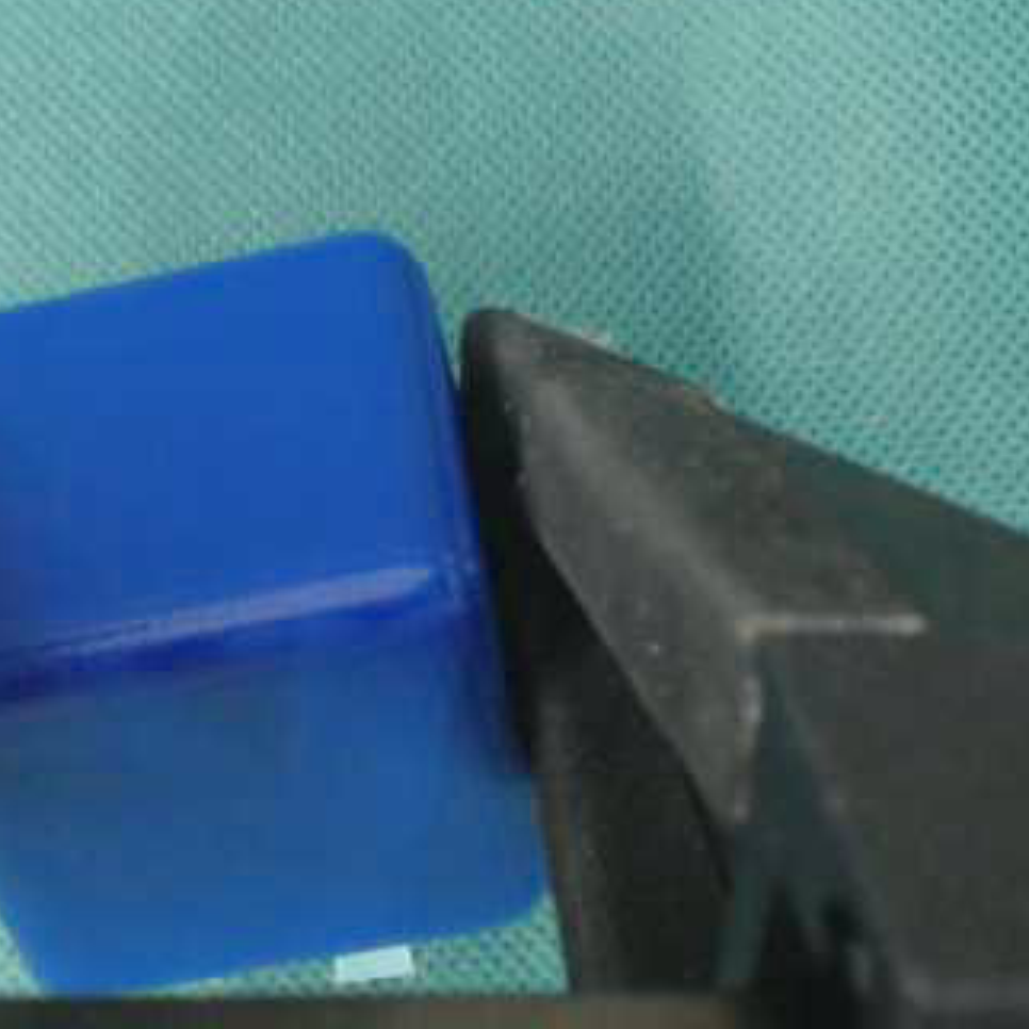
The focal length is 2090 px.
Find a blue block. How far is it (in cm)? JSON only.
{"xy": [196, 599], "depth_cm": 12.9}
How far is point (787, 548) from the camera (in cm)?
10.1
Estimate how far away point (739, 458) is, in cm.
11.4
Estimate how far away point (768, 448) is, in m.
0.121
